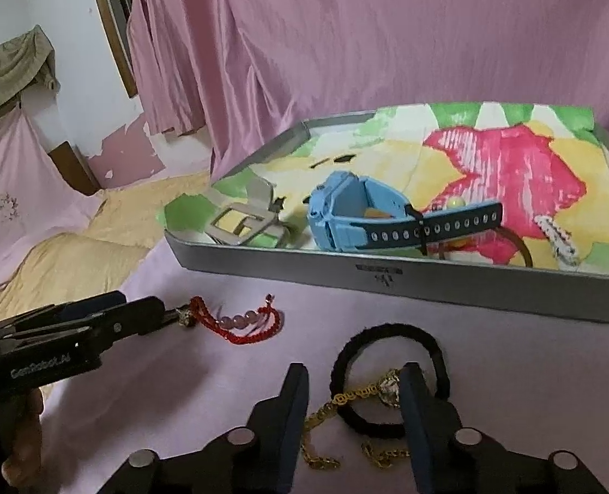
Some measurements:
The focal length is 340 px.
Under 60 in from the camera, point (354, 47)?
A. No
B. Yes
B. Yes
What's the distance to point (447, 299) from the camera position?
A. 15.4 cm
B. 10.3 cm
A. 15.4 cm
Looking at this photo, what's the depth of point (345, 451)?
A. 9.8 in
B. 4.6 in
B. 4.6 in
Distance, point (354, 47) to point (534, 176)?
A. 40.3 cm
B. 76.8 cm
B. 76.8 cm
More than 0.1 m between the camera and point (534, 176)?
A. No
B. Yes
B. Yes
